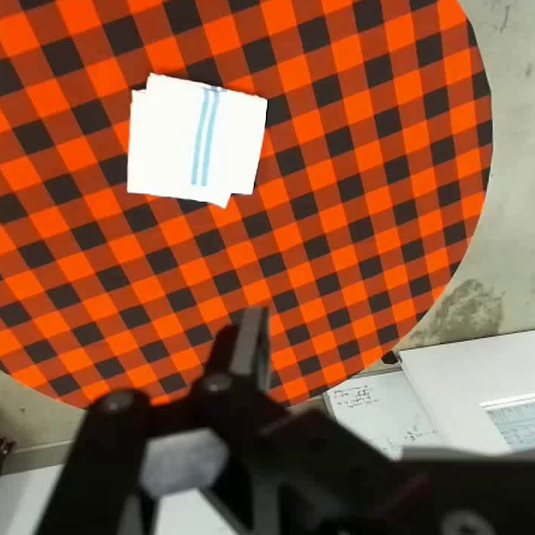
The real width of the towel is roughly 18.0 centimetres.
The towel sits 76.8 centimetres from the camera.
